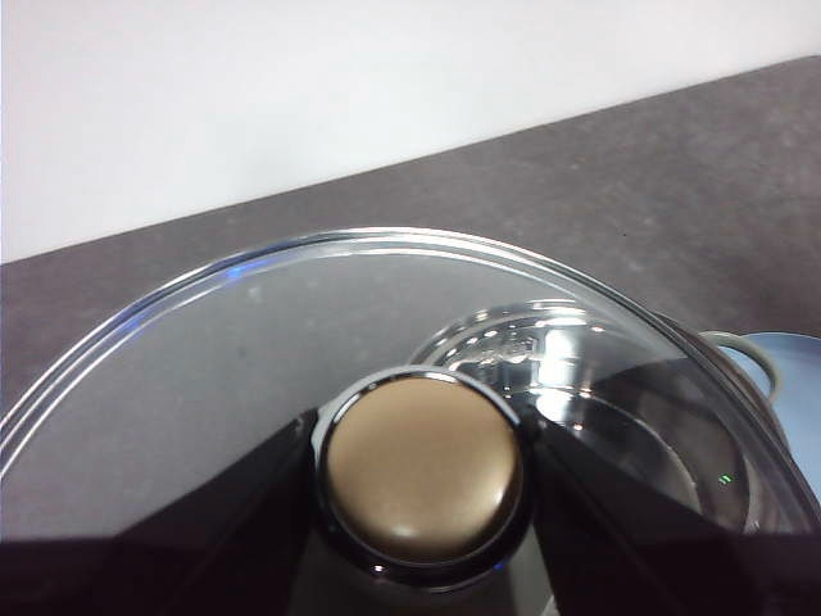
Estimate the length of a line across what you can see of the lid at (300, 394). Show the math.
Real span ≈ 20.5 cm
Edges: (26, 394), (743, 394)
Span in pixels = 743 - 26 = 717 px
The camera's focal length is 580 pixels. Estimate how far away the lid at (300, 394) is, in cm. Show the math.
Distance from the camera = focal length · real span / span in pixels = 580 · 20.5 / 717 = 16.6 cm
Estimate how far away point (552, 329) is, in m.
0.185
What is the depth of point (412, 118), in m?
0.829
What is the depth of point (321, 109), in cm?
77.6
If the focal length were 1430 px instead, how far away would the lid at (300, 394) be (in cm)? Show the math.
Distance from the camera = focal length · real span / span in pixels = 1430 · 20.5 / 717 = 40.9 cm
